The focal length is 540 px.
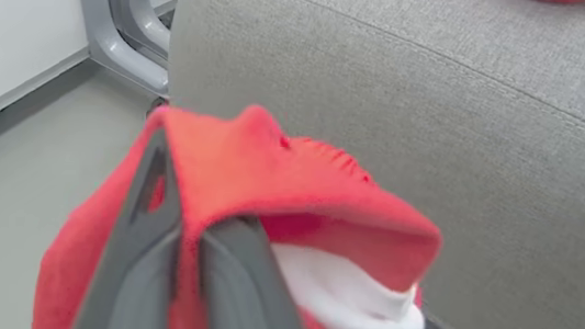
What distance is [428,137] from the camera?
0.384 m

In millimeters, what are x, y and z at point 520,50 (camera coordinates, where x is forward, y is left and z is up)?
(362, -144, 73)

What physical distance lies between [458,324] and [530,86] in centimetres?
20.4

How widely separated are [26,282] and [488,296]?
0.464 m

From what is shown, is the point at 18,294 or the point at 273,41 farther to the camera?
the point at 18,294

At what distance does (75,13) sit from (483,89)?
1.836ft

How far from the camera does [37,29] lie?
2.143ft

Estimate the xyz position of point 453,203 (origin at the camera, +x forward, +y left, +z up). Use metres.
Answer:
(0.395, -0.109, -0.025)

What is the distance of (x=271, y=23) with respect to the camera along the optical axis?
0.425m

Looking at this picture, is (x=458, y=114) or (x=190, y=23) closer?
(x=458, y=114)

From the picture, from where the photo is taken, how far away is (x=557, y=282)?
38.0 cm

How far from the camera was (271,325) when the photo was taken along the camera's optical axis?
0.066 m

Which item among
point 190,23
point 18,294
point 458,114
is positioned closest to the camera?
point 458,114

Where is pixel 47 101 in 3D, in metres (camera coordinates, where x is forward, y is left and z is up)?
(0.771, 0.372, 0.095)

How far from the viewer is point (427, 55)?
37.5 centimetres

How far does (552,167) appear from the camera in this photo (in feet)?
1.149

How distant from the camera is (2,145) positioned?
27.63 inches

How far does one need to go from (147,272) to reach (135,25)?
2.553ft

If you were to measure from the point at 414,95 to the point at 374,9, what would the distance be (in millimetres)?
71

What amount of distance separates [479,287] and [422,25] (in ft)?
0.633

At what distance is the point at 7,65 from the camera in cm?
64.0

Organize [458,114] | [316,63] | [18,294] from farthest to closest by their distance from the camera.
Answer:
[18,294] → [316,63] → [458,114]

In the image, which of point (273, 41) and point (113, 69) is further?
point (113, 69)
